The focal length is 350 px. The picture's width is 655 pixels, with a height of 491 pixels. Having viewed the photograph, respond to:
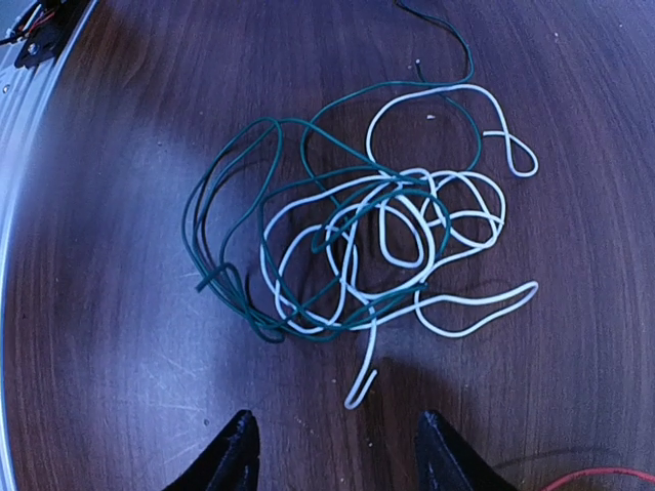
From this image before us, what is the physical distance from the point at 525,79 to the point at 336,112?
0.424 ft

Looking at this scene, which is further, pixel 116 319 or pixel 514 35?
pixel 514 35

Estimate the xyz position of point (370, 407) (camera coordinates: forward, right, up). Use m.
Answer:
(0.146, 0.019, -0.074)

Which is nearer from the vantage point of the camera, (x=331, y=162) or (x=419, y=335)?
(x=419, y=335)

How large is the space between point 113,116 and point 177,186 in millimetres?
85

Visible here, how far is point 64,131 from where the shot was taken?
194 millimetres

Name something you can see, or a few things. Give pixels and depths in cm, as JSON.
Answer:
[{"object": "desk", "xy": [103, 350], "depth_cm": 15.7}]

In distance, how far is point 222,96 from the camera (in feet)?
0.621

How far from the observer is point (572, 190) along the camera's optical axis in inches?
6.49

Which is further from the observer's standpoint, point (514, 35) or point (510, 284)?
point (514, 35)

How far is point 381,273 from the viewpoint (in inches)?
6.31

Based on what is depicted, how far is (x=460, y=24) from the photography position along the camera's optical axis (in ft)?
0.647

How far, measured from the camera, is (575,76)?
18.5cm

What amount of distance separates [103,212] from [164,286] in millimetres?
65

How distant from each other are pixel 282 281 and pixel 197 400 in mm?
73

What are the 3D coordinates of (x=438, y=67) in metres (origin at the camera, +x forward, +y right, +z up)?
(0.187, 0.068, 0.110)

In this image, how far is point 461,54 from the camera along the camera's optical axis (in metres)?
0.190

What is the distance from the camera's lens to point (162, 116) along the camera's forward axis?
0.189 metres
